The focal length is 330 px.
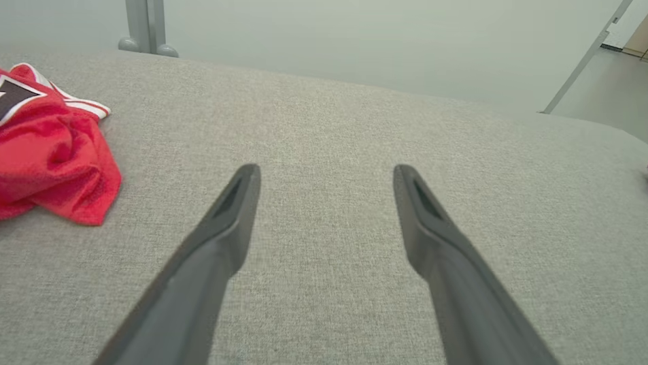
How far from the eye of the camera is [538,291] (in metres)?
0.239

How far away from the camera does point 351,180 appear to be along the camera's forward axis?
0.269 metres

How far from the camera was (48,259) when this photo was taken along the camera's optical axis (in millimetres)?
175

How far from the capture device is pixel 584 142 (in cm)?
45.1

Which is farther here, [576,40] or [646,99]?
[646,99]

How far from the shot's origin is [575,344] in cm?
22.1

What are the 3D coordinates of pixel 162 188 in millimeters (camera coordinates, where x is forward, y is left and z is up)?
(222, 110, -4)

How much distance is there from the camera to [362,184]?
0.268m

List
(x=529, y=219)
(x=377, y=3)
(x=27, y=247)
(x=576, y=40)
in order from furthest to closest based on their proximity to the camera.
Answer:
1. (x=576, y=40)
2. (x=377, y=3)
3. (x=529, y=219)
4. (x=27, y=247)

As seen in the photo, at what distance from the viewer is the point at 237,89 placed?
1.114 ft

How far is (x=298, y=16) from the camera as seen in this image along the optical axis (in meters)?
0.606

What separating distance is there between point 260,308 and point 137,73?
0.276 meters

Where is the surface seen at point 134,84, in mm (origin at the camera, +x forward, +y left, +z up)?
(308, 184, 95)

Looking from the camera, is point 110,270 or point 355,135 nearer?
point 110,270

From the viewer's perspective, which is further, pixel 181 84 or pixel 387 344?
pixel 181 84

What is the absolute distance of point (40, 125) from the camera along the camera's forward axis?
18.9 centimetres

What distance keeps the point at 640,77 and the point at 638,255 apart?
2917mm

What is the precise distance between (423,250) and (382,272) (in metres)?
0.146

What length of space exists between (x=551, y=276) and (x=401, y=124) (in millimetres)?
188

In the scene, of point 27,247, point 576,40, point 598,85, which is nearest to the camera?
point 27,247

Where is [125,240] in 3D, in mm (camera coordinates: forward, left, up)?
(192, 117, -34)

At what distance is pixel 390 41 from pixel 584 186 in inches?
17.68

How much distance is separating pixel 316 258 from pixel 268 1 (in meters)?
0.538
